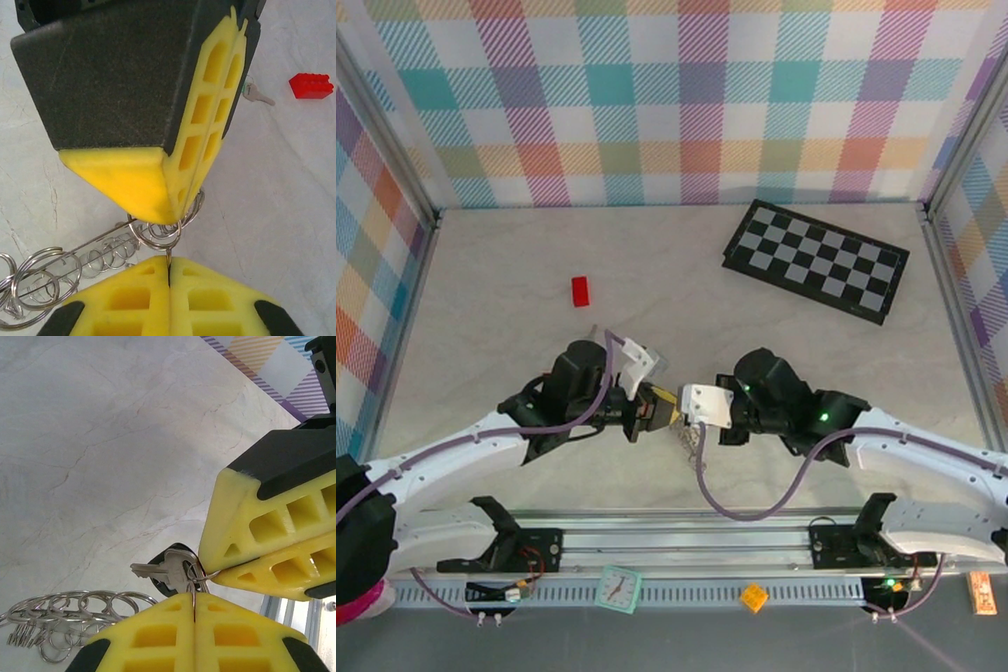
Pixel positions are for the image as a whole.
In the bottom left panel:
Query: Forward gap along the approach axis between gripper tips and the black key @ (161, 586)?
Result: 0.032 metres
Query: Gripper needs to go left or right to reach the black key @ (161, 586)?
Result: left
